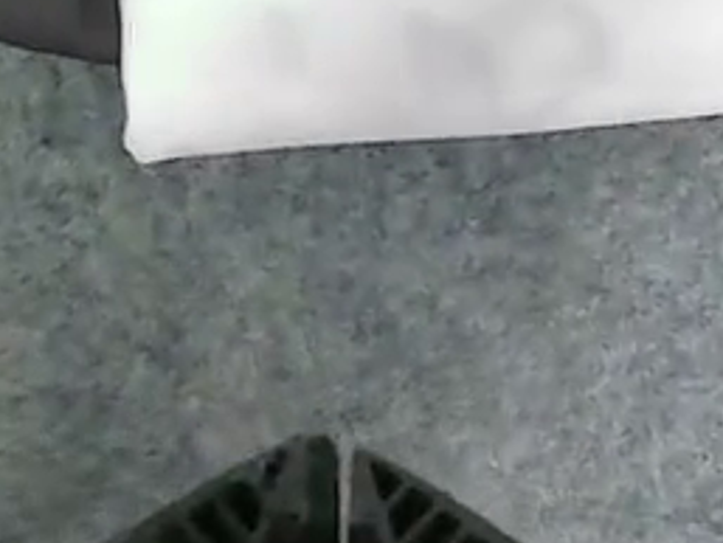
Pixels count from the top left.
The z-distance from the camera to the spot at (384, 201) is 255 millimetres.
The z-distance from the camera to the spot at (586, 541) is 270 millimetres.
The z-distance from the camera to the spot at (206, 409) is 258 millimetres.
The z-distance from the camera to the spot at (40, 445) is 257 millimetres.
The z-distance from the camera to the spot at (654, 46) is 199 millimetres.
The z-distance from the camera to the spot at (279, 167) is 252 millimetres.
